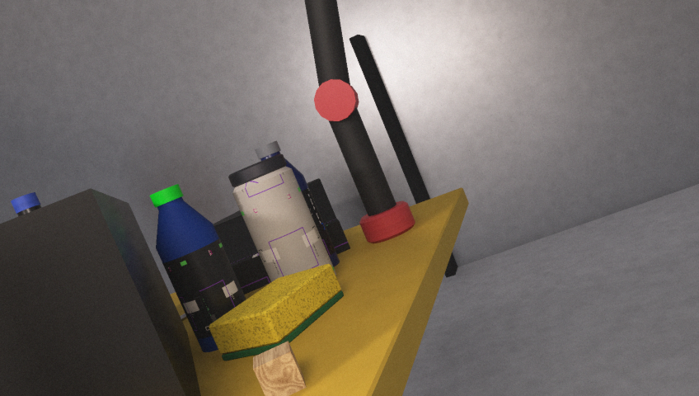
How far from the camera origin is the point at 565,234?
3.17m

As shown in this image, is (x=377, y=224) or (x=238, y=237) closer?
(x=377, y=224)

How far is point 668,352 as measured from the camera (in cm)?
170.5

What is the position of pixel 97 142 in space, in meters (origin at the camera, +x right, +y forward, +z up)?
(-1.516, 3.679, 0.335)

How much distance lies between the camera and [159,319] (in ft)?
1.33

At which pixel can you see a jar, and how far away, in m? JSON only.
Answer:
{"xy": [278, 218], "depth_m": 0.644}

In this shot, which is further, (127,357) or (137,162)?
(137,162)

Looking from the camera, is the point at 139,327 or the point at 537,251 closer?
the point at 139,327

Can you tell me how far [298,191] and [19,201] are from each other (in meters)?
0.37

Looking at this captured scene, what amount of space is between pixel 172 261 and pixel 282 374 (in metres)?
0.23

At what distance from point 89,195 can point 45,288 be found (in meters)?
0.06

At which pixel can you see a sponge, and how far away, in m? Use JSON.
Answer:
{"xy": [276, 313], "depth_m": 0.515}

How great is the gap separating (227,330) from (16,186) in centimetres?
386.0

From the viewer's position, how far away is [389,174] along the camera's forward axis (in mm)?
3376

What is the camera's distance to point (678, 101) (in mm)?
3036

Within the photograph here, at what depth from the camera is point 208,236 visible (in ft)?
1.97

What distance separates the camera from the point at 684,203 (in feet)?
9.46

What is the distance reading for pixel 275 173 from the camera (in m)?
0.65

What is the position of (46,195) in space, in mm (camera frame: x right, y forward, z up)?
(-1888, 3810, 18)
